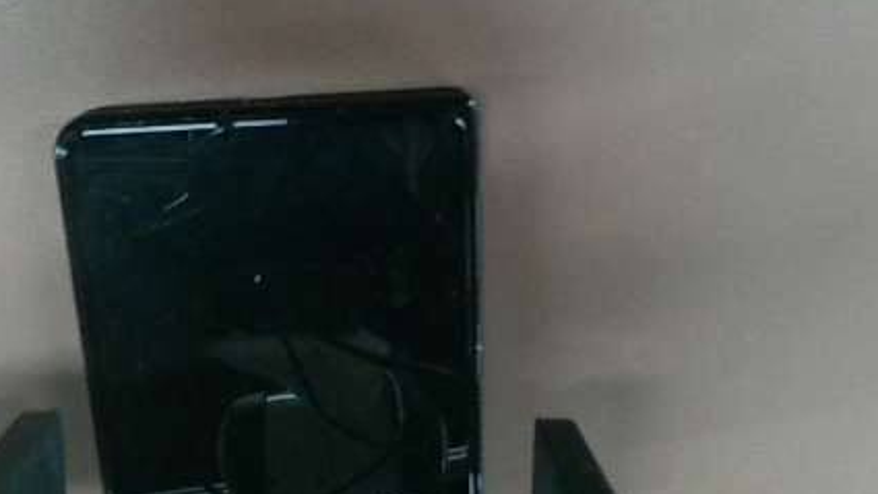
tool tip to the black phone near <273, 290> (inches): 1.7
